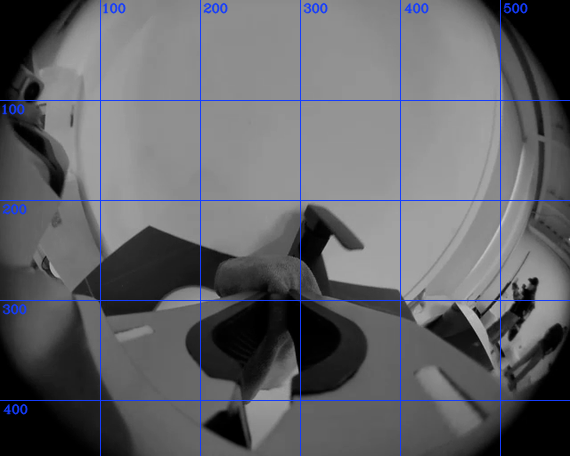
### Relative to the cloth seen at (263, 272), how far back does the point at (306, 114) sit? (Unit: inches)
About 3.4in

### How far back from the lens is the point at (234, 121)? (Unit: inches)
About 7.2in

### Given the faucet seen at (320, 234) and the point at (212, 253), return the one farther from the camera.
The point at (212, 253)

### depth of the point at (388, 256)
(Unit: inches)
About 12.0in

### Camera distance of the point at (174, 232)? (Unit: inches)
About 11.3in

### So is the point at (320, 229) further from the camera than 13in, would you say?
No

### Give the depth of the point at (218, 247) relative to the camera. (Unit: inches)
About 12.2in

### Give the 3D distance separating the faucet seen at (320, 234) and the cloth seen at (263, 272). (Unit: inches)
About 4.5in

